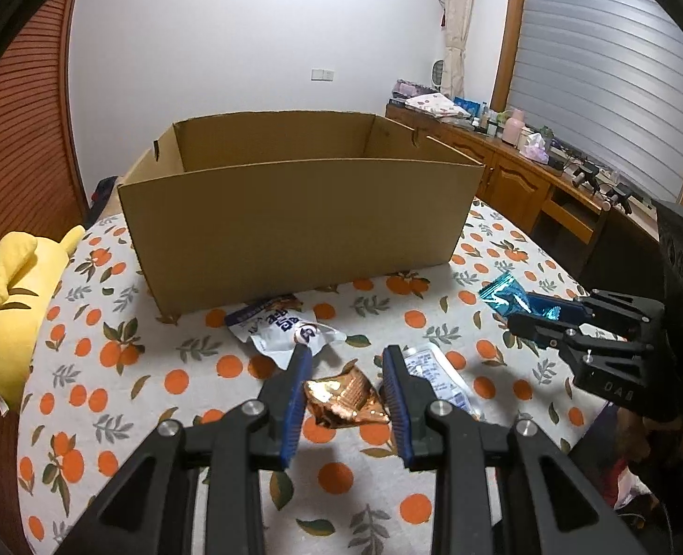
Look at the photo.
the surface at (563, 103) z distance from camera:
112.1 centimetres
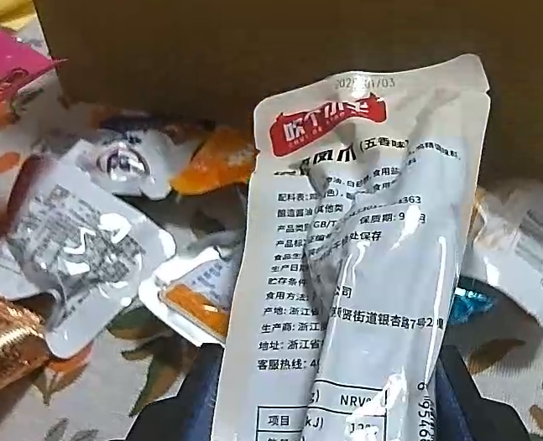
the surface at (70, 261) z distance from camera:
18.6 centimetres
